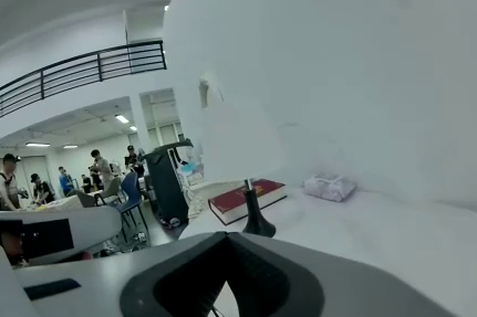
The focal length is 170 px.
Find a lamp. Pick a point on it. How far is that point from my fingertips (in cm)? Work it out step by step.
Where the fingertips would meet: pixel (215, 230), depth ≈ 10.7 cm
Lamp: pixel (241, 144), depth ≈ 36.1 cm
Ahead = object depth - fingertip depth = 36.1 - 10.7 = 25.4 cm
Right of the fingertips ≈ 4.1 cm
Down from the fingertips ≈ -7.1 cm
Total distance = sqrt(ahead^2 + right^2 + down^2) = sqrt(25.4^2 + 4.1^2 + (-7.1)^2) = 26.7 cm
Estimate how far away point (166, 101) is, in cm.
464.0
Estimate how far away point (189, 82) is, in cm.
207.3
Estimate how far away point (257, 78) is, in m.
0.874
